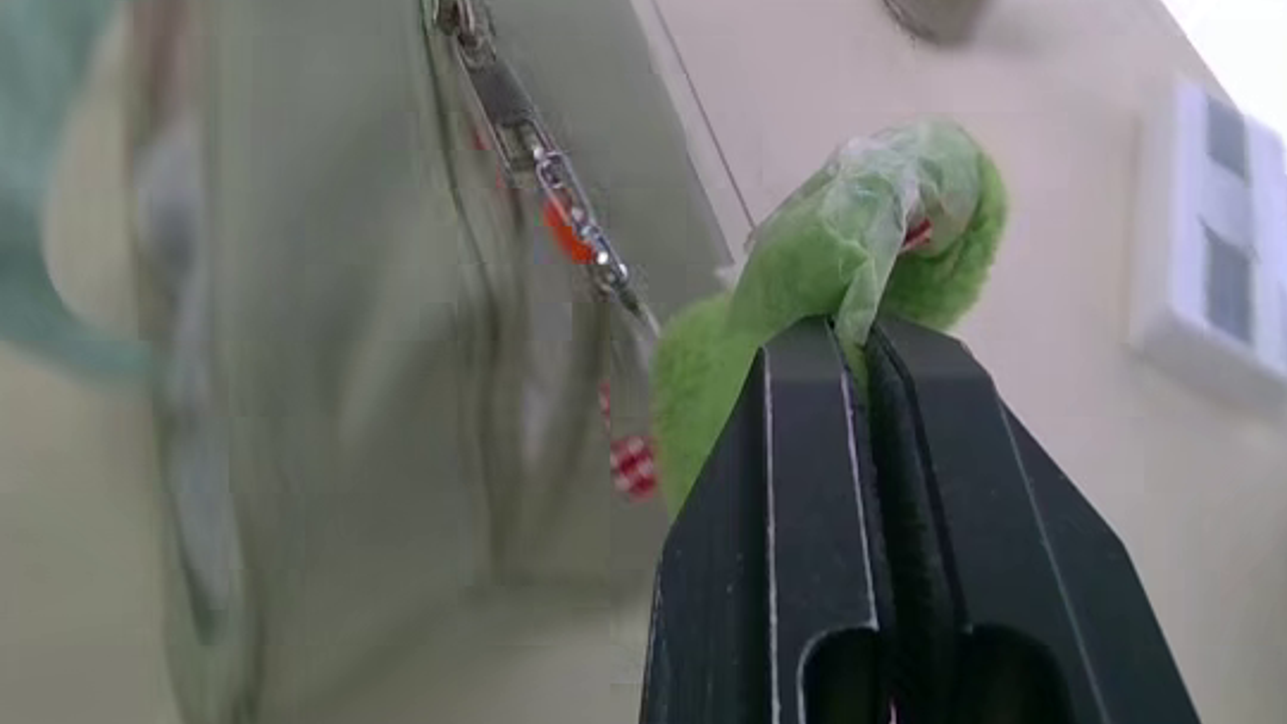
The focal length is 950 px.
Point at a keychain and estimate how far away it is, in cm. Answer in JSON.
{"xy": [847, 241], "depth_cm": 9.4}
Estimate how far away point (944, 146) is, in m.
0.110
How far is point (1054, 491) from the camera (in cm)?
6.8
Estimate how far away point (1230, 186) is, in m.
0.474
